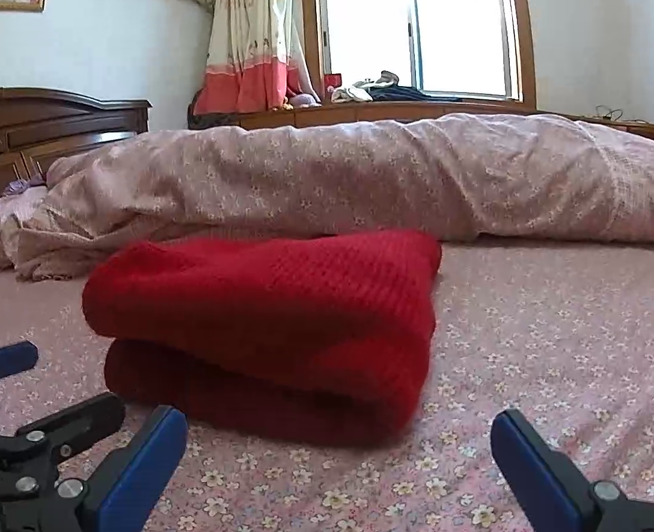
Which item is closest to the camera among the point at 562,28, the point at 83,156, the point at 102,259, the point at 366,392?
the point at 366,392

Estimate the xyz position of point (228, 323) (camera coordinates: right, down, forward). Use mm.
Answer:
(-50, 28, 180)

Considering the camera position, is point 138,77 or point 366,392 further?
point 138,77

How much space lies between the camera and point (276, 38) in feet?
7.003

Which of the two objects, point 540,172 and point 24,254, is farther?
point 24,254

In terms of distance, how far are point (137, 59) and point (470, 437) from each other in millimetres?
2444

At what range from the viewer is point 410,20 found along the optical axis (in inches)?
86.46

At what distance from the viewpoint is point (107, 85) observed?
1595 millimetres

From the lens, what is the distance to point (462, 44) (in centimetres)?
216.7

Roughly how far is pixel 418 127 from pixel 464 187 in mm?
115

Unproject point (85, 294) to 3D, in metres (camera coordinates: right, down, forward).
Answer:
(-0.147, 0.013, 0.189)

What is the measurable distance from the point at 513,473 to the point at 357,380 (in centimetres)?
9.6

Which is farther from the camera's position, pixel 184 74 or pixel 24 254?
pixel 184 74

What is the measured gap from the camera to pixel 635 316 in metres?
0.253

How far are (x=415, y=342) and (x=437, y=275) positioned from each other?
0.204m

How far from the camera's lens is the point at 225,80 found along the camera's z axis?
2316 millimetres

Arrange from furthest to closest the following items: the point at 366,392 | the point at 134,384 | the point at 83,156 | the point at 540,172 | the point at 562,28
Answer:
the point at 562,28 > the point at 83,156 > the point at 540,172 > the point at 134,384 > the point at 366,392

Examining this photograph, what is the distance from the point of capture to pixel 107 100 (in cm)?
161.5

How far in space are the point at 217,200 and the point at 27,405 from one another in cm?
33.7

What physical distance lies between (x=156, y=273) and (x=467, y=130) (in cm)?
46.5

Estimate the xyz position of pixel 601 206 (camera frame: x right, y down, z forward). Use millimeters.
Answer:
(388, -96, 414)

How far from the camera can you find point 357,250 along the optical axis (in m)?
0.211

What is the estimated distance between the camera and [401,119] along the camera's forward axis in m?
2.017
